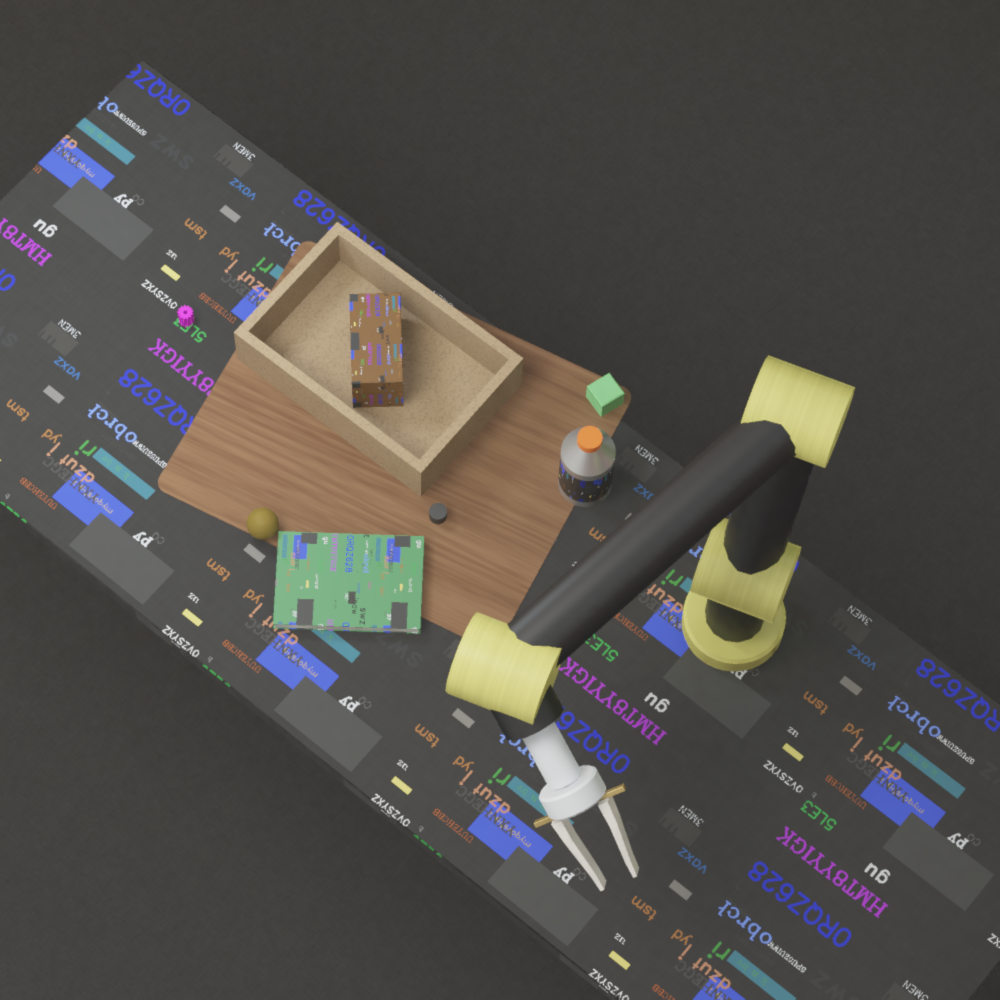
**Estimate how far the cap near column 438, row 513 lies from the bottle near column 586, row 466 in the physical scene. Reply in plain English.**
0.20 m or so.

**I want to know how far the cube near column 605, row 394 is from the gear near column 185, row 316. Reply in plain English.**
roughly 0.54 m

**From this vantage point, how far off is the cube near column 605, row 394? Reply in plain English.**
4.06 m or so.

